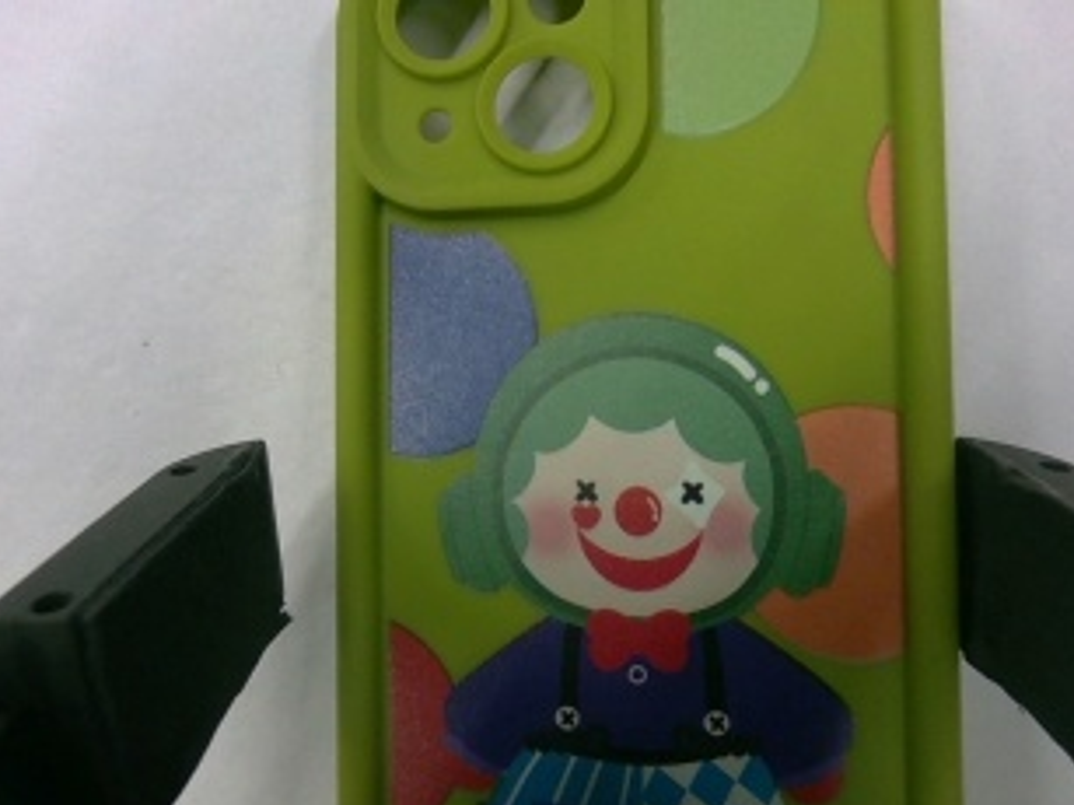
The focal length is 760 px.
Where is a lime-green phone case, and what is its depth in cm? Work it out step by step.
Pixel: (652, 610)
Edges: (341, 420), (949, 420)
Size in the image = 949 - 341 = 608 px
Physical size ≈ 7.4 cm
Depth = focal length * physical size / size in the image = 760 * 7.4 / 608 = 9.2 cm
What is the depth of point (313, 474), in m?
0.11
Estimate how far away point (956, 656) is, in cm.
8.2
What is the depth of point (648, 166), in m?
0.10
